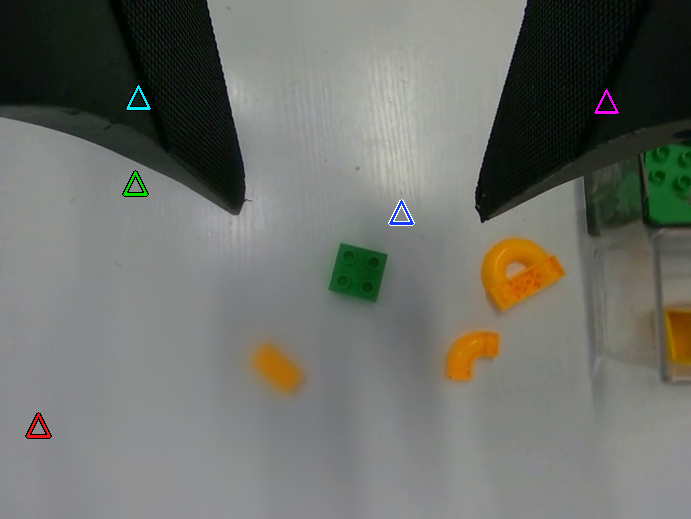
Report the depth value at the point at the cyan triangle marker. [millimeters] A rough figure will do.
73 mm.

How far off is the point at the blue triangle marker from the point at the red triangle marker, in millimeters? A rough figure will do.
287 mm.

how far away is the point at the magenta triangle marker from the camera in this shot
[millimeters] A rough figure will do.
78 mm.

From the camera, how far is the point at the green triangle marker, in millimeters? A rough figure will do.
297 mm.

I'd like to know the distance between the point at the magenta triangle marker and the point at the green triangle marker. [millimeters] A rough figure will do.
296 mm.

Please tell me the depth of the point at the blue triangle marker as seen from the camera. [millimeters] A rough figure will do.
289 mm.

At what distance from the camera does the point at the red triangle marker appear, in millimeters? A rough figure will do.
285 mm.

